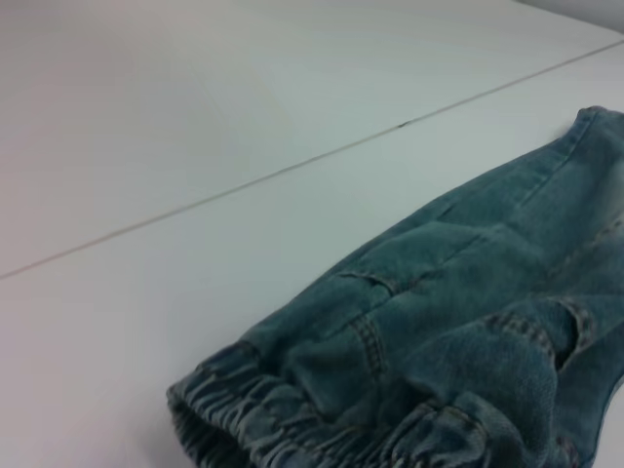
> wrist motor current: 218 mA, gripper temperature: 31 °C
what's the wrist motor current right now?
the wrist motor current is 218 mA.
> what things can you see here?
denim clothing on a white surface
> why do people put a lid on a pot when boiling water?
the lid traps heat so the water boils faster.
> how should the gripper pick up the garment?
pinch a thick fold of the fabric firmly and lift it slowly so it doesn't slip.
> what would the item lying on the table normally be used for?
wearing as clothing
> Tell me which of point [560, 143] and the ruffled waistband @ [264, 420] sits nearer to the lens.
ruffled waistband @ [264, 420]
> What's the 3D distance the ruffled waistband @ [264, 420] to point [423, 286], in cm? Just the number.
13.2
